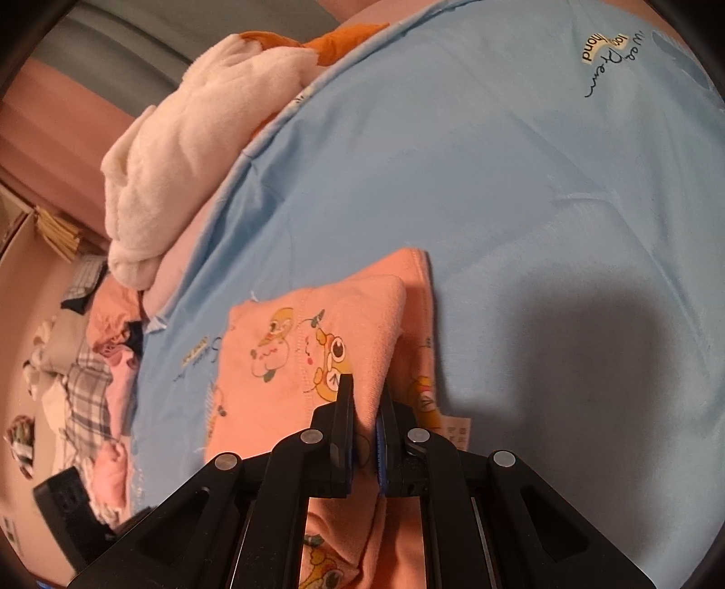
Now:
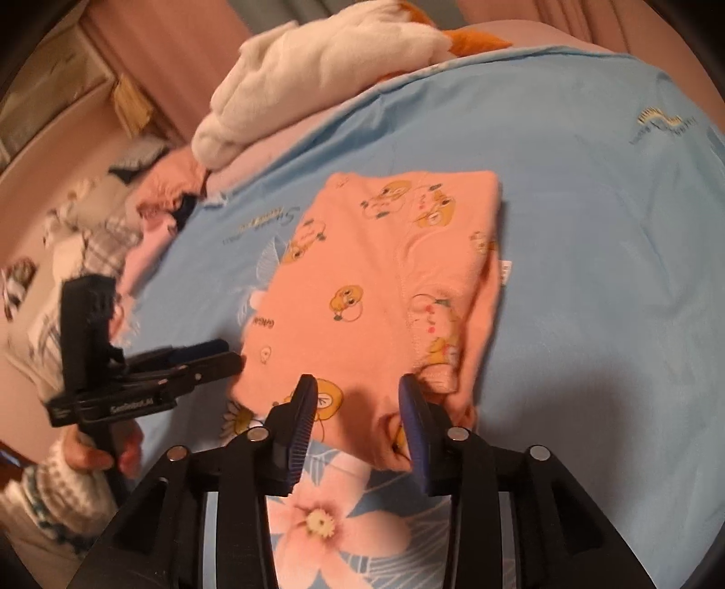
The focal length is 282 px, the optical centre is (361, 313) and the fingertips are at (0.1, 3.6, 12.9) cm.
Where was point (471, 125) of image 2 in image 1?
[364, 159]
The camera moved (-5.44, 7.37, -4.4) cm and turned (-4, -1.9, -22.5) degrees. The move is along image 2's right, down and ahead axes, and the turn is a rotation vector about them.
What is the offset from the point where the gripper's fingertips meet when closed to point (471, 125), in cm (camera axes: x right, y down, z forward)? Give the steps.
Same point in image 1: (364, 159)
Lens distortion: too large to triangulate
Depth by eye ≈ 21.7 cm
Right of the camera ≈ 10.8 cm
Down from the camera ≈ -18.6 cm
Offset = (right, down, depth) - fingertips = (10.8, -18.6, 21.7) - (0.1, 3.6, 12.9) = (10.7, -22.2, 8.8) cm
Would the fingertips close on that exact spot? no
